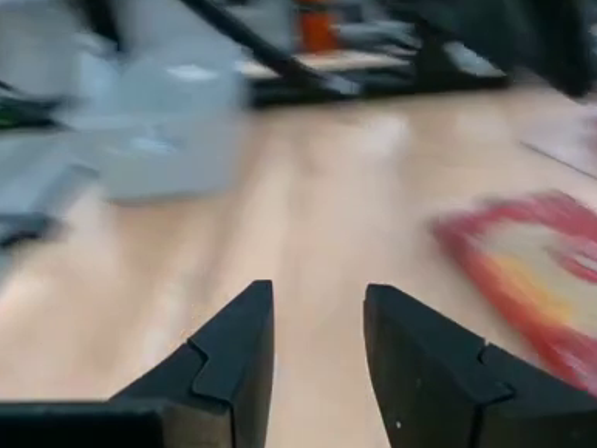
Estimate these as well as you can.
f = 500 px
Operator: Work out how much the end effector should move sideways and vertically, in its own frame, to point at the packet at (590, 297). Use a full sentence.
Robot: It's 15.9 centimeters right and 7.7 centimeters down.
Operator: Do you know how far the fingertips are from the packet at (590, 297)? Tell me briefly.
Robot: Distance from the fingertips to the packet at (590, 297): 22.2 centimeters.
